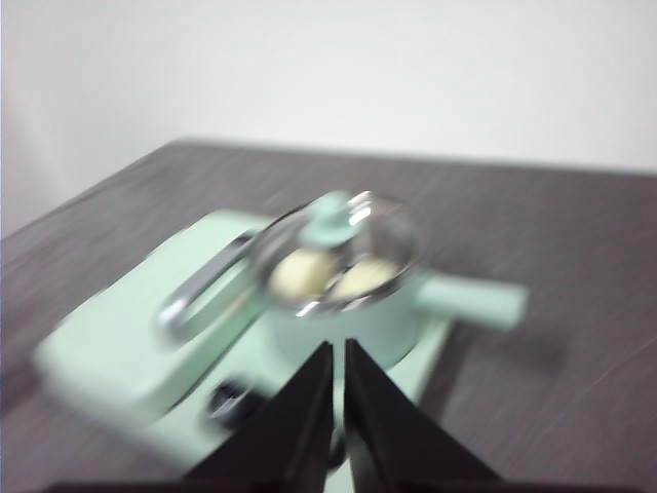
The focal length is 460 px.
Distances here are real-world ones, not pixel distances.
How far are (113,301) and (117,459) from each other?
15.5 centimetres

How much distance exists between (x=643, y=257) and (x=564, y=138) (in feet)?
0.828

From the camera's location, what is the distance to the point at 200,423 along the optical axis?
0.387 meters

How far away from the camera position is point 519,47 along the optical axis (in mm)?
683

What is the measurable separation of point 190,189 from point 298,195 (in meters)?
0.233

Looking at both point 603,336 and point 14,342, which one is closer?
point 603,336

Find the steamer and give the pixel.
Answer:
(349,293)

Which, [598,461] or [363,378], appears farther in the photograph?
[598,461]

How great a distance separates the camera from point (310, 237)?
1.290 feet

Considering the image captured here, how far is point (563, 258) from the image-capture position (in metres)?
0.565

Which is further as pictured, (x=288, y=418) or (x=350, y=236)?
(x=350, y=236)

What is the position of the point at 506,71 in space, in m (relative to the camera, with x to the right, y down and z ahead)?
(0.258, -0.265, 0.708)

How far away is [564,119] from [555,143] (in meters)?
0.039

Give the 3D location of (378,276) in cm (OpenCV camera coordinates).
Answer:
(3.7, 2.8, 40.9)

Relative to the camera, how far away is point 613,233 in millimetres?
588

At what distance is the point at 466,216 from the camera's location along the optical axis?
0.673m

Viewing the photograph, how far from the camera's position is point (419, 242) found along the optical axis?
1.283ft

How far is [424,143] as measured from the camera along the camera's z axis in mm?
835
